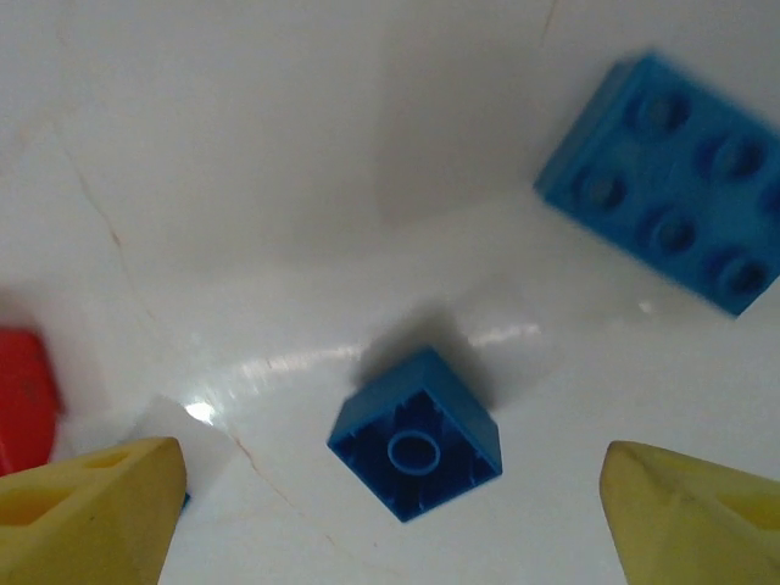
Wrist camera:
The left-right offset of the blue lego brick at column 662, row 167 with respect to the end effector is 4.9 centimetres right.
The fingertips would draw level with the blue lego brick at column 662, row 167 after a forward move of 2.0 centimetres.
The gap from the gripper tips to the square blue plastic brick at column 418, row 439 is around 3.1 centimetres.
For the fingers to point right at the blue lego brick at column 662, row 167, the wrist-cam view says move up.
